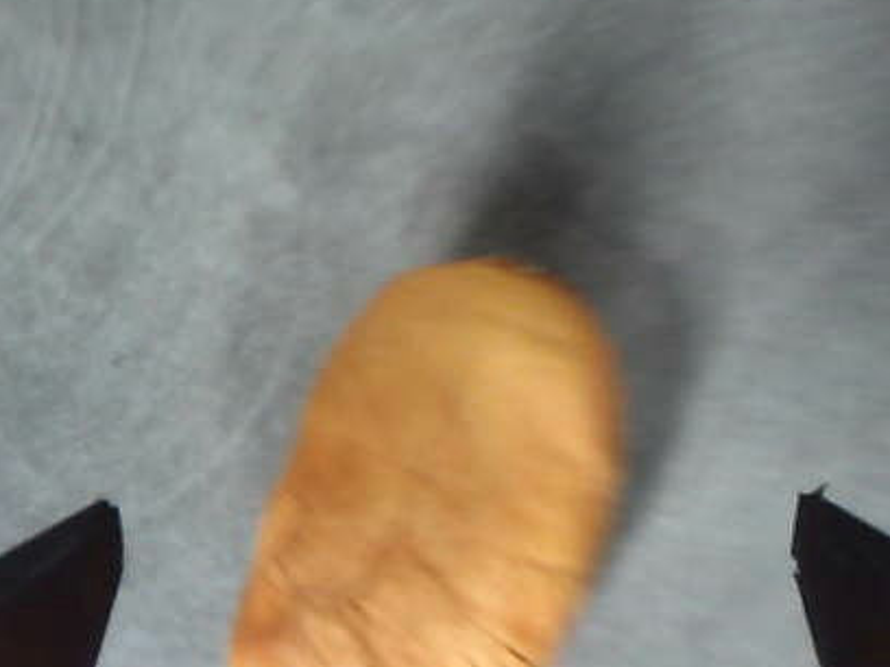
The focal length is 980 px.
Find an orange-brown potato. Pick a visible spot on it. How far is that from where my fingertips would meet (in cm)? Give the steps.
Where the fingertips would meet: at (461, 531), depth ≈ 12.3 cm
Orange-brown potato: at (443, 504), depth ≈ 13.8 cm
Forward = object depth − fingertip depth = 13.8 − 12.3 = 1.5 cm
Right of the fingertips ≈ -0.2 cm
Down from the fingertips ≈ 0.0 cm
Total distance = √(forward² + right² + down²) = √(1.5² + (-0.2)² + 0.0²) = 1.5 cm
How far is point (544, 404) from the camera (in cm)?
13.7
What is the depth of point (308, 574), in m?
0.143
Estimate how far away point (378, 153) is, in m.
0.180
